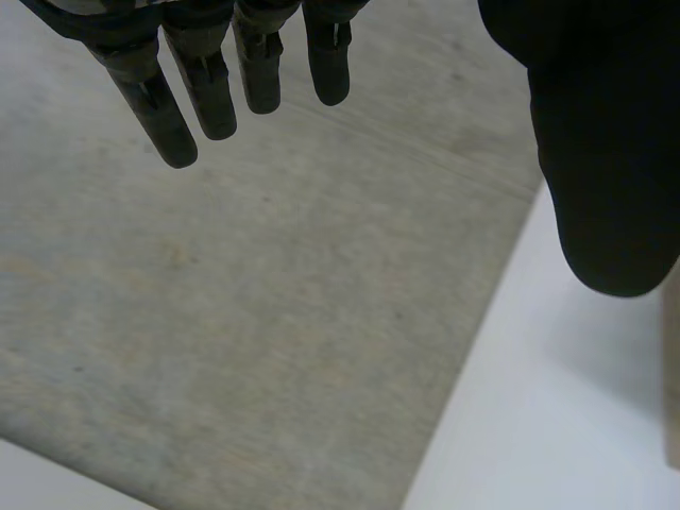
Input: depth of pixel [465, 227]
In centimeters, please. Number only.
Output: 53.2
Input: So is pixel [443, 240] further from the camera than 90cm, would you say?
Output: No
Input: What distance separates pixel [319, 183] from the camera (centimeters)? Number only.
Output: 53.8
Input: Tell me how far into the scene pixel [56, 380] sits, measured from the camera. In centimeters, please. Number only.
Output: 56.1
Input: please estimate depth for pixel [51, 200]
In centimeters, please. Number only.
Output: 55.4
